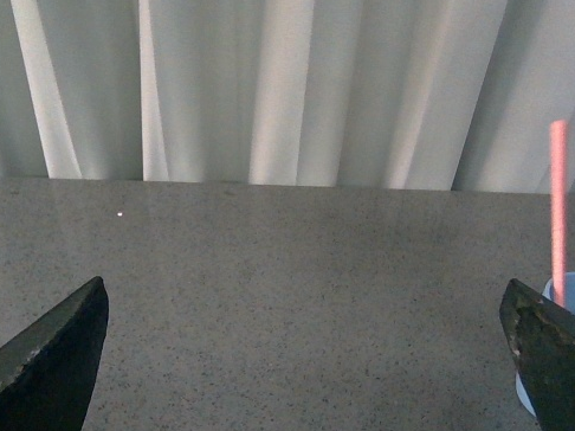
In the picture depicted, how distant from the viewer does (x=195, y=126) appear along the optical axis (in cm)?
59.7

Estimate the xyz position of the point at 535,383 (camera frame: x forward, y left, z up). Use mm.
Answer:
(92, -46, -31)

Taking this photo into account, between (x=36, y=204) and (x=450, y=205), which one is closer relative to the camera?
(x=36, y=204)

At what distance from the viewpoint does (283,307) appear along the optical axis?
462mm

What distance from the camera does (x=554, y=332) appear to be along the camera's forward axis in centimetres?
8.6

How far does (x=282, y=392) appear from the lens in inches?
15.13

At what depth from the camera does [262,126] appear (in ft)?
1.980

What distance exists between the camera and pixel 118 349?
1.326 ft

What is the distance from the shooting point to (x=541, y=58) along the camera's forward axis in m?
0.562

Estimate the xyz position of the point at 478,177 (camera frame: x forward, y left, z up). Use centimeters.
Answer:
(67.8, -26.7, 5.5)

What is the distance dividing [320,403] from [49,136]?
466 millimetres

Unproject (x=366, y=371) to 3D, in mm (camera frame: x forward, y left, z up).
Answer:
(408, -66, -131)

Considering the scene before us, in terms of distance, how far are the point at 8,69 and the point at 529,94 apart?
0.649 m

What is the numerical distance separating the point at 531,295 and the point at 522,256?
51.5 cm

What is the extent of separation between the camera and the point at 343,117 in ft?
1.957

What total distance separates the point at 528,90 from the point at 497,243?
0.626 feet

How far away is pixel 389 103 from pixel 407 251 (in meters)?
0.196

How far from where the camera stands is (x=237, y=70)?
0.585 meters

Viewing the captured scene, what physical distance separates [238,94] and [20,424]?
0.570 m

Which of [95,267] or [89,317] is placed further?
[95,267]

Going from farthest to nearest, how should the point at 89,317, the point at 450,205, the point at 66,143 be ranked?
the point at 450,205
the point at 66,143
the point at 89,317

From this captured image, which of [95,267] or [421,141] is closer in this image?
[95,267]

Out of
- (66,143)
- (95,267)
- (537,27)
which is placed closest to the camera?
(95,267)
